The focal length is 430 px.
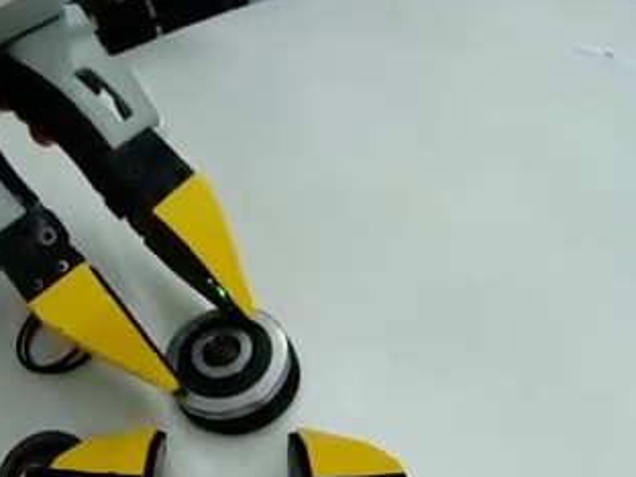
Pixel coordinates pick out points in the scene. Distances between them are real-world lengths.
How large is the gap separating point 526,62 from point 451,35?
9.1 cm

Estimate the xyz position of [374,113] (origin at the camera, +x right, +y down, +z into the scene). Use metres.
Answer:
(0.039, -0.082, 0.277)

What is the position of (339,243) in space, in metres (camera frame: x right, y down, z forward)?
(0.010, 0.002, 0.192)

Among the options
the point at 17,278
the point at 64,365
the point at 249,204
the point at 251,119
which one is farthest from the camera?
the point at 251,119

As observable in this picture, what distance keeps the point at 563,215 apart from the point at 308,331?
0.453 feet

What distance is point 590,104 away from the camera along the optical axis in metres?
0.268

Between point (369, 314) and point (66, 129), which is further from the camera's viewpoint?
point (369, 314)

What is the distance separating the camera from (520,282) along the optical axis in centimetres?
16.5

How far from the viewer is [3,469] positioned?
9.8 cm

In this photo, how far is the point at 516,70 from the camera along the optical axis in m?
0.316

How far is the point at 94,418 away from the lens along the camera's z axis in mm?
134

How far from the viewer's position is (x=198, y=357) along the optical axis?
0.427ft

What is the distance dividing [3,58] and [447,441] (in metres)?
0.191

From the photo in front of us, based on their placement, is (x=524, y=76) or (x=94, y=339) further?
(x=524, y=76)

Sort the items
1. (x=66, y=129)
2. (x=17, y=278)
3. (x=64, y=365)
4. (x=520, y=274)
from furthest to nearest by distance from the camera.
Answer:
(x=520, y=274), (x=64, y=365), (x=66, y=129), (x=17, y=278)

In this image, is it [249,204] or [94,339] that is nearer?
[94,339]

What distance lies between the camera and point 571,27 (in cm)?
40.7

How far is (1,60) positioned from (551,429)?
8.70 inches

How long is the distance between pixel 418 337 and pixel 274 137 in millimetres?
164

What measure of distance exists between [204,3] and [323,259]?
2.359 meters

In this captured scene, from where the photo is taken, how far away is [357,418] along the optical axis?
0.434ft

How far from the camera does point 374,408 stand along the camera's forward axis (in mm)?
134

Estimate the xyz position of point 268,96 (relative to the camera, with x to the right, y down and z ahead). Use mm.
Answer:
(-36, -108, 315)
